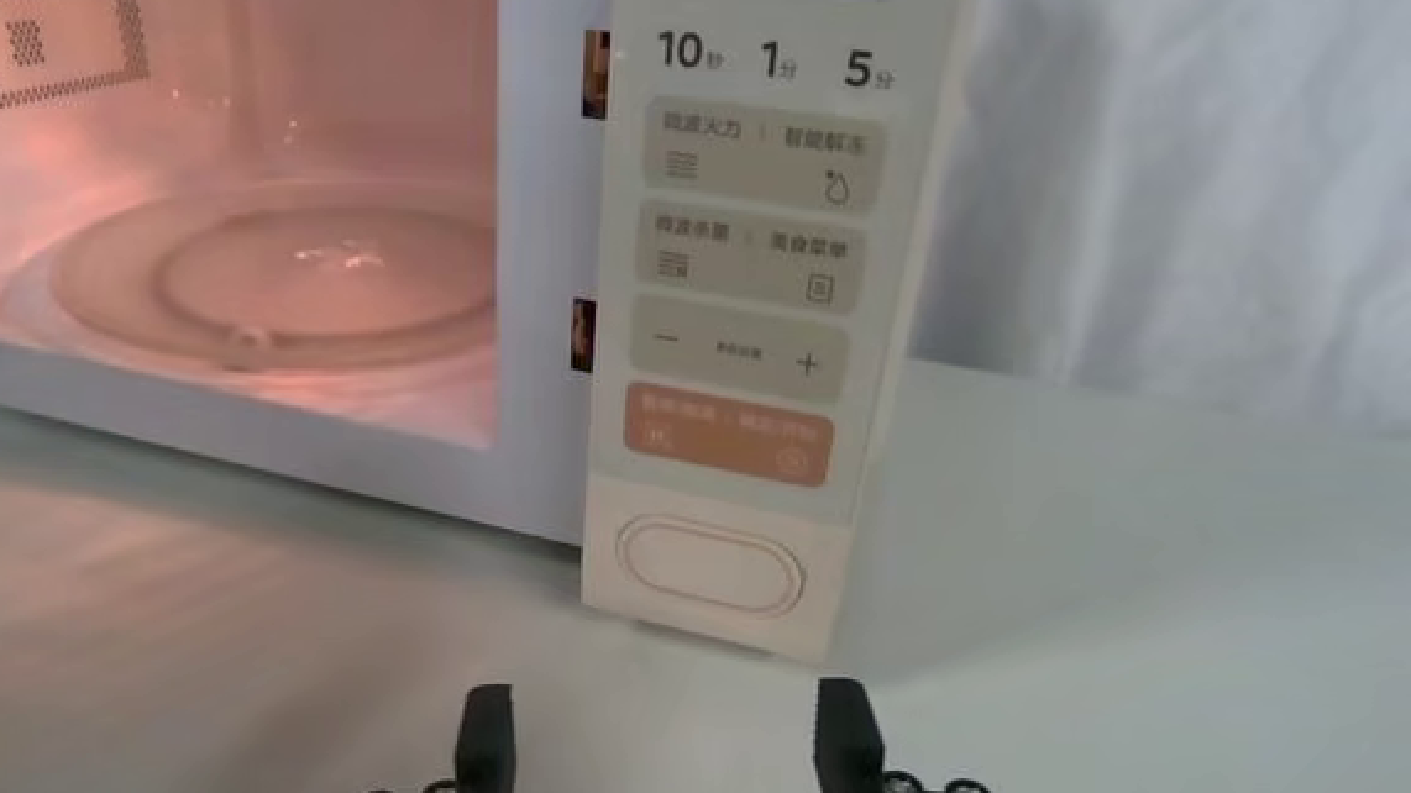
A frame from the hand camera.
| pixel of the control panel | (782, 193) |
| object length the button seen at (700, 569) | 6 centimetres |
